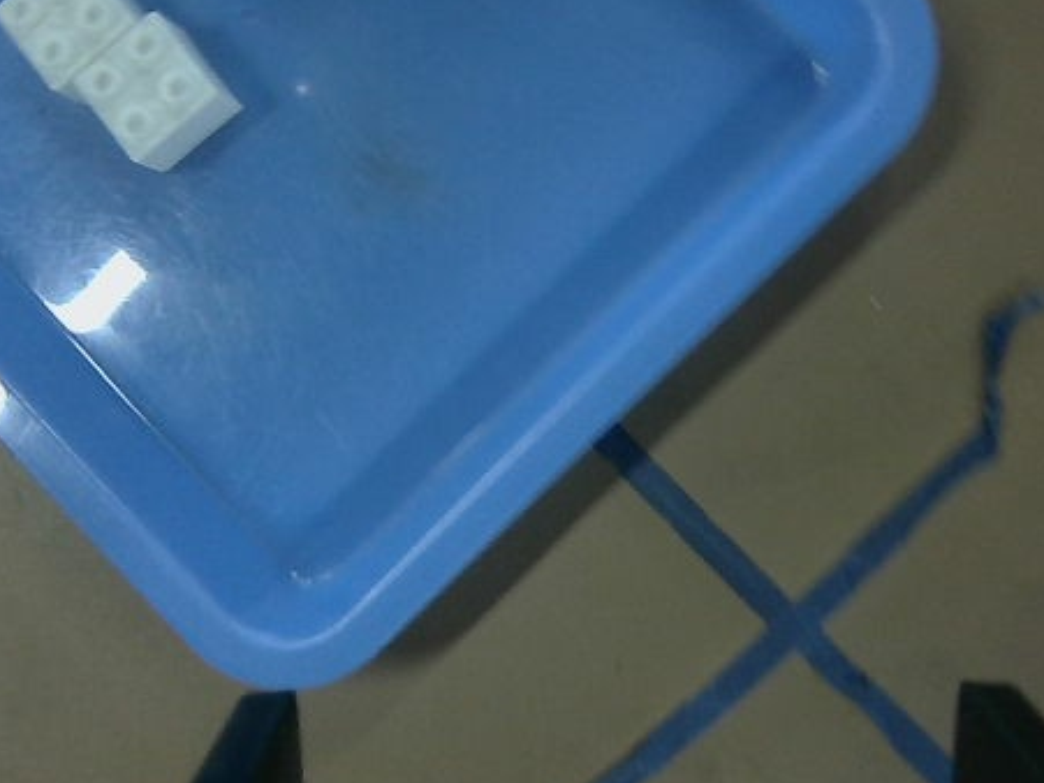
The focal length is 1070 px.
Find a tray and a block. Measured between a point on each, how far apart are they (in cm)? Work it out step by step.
Tray: pixel (554, 45), depth ≈ 31.9 cm
Block: pixel (153, 91), depth ≈ 31.3 cm
Offset in the image plane ≈ 11.8 cm
Depth offset = 31.9 − 31.3 = 0.6 cm
Distance = √(offset in the image plane² + depth offset²) = √(11.8² + 0.6²) = 11.8 cm
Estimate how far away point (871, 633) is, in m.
0.303
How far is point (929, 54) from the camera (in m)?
0.274
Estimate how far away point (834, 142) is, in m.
0.276
